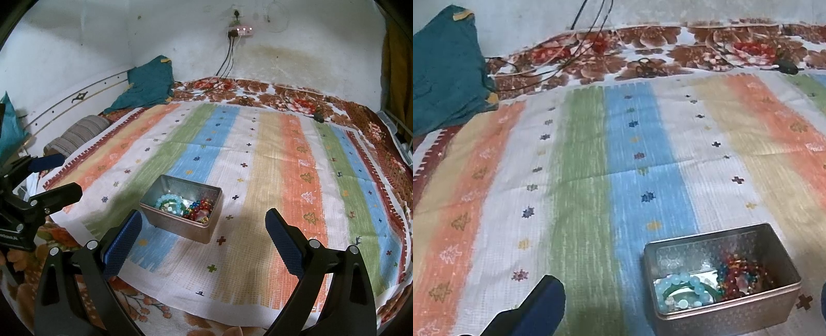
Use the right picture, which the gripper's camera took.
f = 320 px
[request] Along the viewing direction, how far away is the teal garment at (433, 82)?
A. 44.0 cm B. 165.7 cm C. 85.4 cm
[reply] C
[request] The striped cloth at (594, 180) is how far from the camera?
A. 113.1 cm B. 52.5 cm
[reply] B
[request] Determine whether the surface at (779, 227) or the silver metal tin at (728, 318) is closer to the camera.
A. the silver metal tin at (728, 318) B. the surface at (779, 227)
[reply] A
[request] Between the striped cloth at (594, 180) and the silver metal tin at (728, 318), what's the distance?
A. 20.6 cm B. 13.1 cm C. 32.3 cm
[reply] C
